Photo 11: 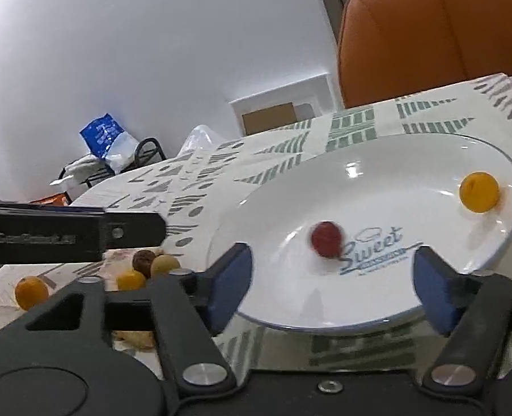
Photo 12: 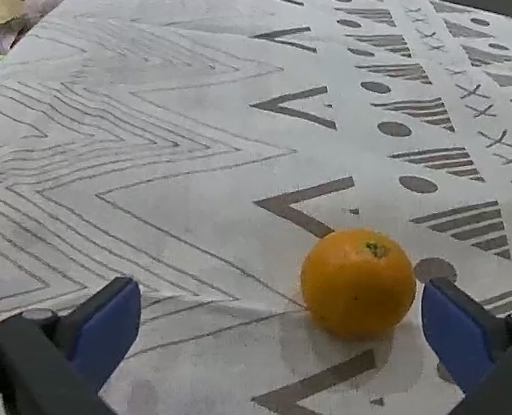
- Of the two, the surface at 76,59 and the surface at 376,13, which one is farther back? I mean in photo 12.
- the surface at 376,13
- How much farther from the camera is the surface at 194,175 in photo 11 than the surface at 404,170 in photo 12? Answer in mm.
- 296 millimeters
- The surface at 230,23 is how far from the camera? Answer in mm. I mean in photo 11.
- 1724 millimeters
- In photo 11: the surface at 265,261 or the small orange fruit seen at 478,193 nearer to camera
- the small orange fruit seen at 478,193
